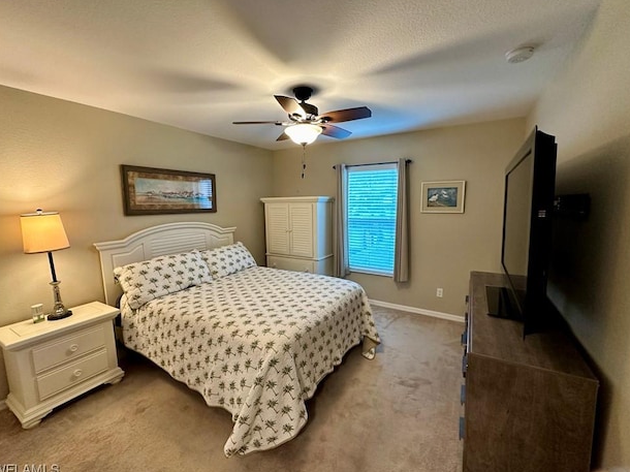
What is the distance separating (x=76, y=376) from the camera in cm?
208

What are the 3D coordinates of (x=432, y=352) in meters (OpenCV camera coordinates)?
(1.18, 1.18, 2.74)

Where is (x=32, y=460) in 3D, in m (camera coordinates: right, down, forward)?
(-1.71, 1.36, 1.60)

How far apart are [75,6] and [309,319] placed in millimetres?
2123

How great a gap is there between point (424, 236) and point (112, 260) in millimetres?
3556

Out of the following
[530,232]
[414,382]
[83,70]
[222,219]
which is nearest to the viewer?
[530,232]

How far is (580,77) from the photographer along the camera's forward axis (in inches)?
59.0

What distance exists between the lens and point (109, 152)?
2.60m

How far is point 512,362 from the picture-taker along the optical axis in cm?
109

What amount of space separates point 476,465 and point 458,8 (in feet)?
6.70

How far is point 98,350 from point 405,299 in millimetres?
3437

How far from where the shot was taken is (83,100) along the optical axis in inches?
91.6

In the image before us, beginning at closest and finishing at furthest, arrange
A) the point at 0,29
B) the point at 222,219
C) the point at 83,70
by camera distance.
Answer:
the point at 0,29 < the point at 83,70 < the point at 222,219

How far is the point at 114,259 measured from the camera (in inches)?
103

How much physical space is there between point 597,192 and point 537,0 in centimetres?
91

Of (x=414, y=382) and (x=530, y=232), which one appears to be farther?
(x=414, y=382)

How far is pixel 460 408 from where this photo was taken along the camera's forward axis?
6.55ft

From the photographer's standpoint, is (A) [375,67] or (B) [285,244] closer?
(A) [375,67]

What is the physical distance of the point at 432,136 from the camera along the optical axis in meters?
3.39

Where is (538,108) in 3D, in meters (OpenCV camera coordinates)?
(1.95, -1.11, 2.39)

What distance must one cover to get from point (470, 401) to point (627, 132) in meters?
1.20

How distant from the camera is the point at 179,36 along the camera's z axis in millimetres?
1442

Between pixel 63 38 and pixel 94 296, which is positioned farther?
pixel 94 296
